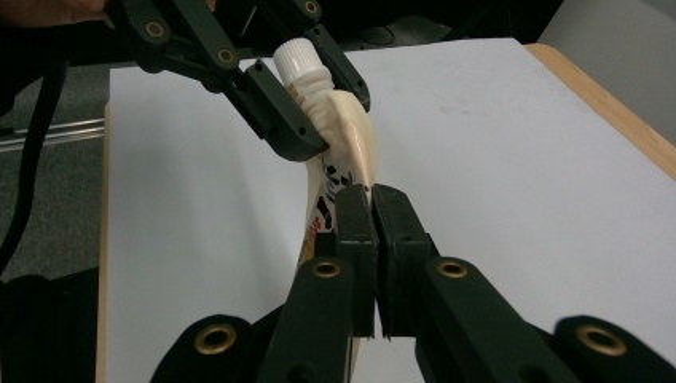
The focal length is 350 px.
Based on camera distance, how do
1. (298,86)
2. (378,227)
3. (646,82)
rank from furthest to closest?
(646,82)
(298,86)
(378,227)

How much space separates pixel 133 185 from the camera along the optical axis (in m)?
0.270

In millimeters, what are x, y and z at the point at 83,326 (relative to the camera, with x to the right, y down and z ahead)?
(-209, 112, 283)

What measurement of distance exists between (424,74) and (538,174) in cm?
17.0

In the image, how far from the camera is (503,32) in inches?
53.17

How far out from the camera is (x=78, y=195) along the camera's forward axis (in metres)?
0.889

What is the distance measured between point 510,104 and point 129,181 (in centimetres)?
38.9

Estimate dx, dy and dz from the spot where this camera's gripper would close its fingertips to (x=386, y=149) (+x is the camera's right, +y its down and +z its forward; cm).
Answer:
(3.7, -4.6, 21.3)

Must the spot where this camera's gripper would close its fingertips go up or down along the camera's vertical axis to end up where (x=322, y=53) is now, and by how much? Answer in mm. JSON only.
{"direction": "up", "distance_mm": 65}

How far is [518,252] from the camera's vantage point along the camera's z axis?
0.271 metres

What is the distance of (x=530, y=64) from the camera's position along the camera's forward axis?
1.468 feet

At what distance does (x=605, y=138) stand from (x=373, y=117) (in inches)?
9.96

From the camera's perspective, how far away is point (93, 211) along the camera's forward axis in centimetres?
86.5

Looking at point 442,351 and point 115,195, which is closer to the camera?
point 442,351

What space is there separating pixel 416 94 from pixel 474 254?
19.4 centimetres

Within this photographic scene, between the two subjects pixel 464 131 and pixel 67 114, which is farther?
pixel 67 114

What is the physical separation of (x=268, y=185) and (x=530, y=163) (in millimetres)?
249

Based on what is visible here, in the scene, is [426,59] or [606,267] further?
[426,59]

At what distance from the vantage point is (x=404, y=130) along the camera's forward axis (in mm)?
344

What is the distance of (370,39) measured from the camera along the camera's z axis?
1507 mm

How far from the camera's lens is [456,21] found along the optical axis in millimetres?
1413

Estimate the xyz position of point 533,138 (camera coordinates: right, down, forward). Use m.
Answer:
(0.203, -0.055, 0.357)

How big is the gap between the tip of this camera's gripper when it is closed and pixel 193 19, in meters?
0.089

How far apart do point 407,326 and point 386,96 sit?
0.325 m

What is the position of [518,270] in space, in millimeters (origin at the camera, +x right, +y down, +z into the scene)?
(138, 60, 262)

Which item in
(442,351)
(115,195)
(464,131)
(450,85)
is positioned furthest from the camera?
(450,85)

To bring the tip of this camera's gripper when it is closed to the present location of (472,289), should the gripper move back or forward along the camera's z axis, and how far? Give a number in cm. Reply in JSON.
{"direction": "back", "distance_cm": 5.0}
